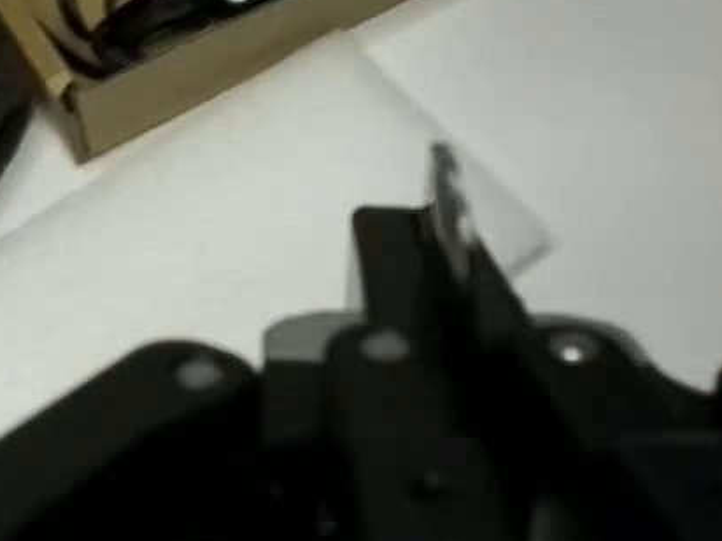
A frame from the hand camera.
Q1. What distance is the surface at [561, 163] from the camera at? No need to be exact.
A1. Around 48 centimetres.

Q2. the surface at [316, 510] further from lens than the surface at [384, 496]
Yes or no?
A2. Yes.

Q3. Check whether the distance from the camera to the surface at [396, 503] is below 4 centimetres. Yes or no?
A3. No.

Q4. Which of the surface at [261, 415] and the surface at [687, 209] is at the greater distance from the camera?
A4. The surface at [687, 209].

Q5. How far are the surface at [384, 496] and the surface at [55, 163] from each other? No need to be exact.
A5. Around 39 centimetres.

Q6. How far is the surface at [55, 163] from where the picture was taken? No need to be exact.
A6. Around 46 centimetres.

